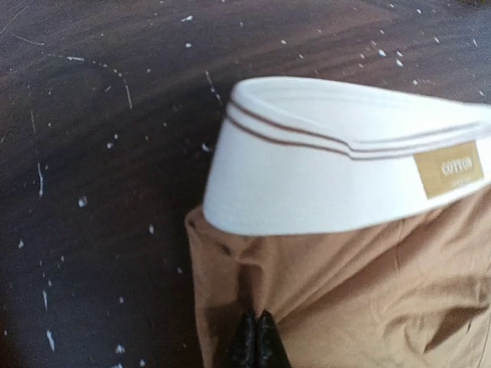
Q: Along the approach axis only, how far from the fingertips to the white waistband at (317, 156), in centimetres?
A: About 3.7 centimetres.
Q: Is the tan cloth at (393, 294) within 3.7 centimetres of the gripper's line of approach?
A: No.
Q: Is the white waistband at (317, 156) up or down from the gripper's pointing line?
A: It's up in the gripper's frame.
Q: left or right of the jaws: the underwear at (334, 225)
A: I'm going with right.
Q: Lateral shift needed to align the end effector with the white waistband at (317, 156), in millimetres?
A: I'd say 25 millimetres to the right.
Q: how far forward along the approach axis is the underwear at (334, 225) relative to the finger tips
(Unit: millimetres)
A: About 25 millimetres, forward only.
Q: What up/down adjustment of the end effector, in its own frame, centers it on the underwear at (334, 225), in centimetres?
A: Move the gripper 3.1 centimetres up.
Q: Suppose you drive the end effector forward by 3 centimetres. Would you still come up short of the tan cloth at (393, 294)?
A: No.
